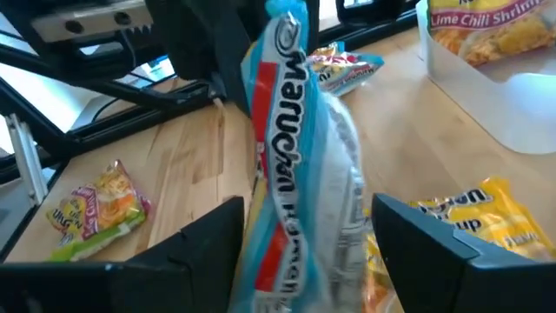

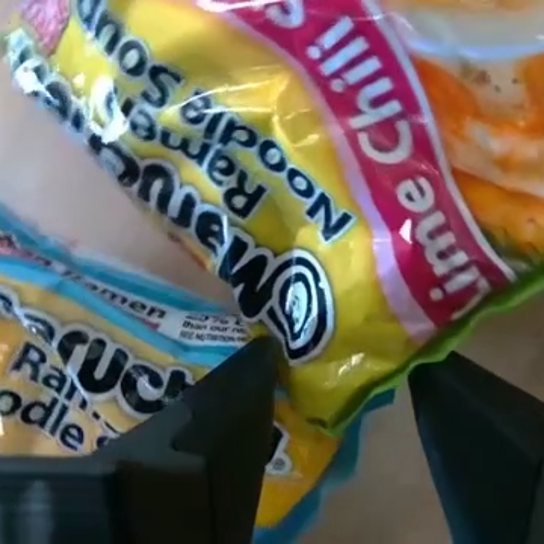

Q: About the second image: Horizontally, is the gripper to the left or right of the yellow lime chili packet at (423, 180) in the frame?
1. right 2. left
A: 2.
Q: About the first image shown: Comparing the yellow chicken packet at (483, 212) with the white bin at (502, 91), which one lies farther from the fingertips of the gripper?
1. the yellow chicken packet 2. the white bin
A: 2.
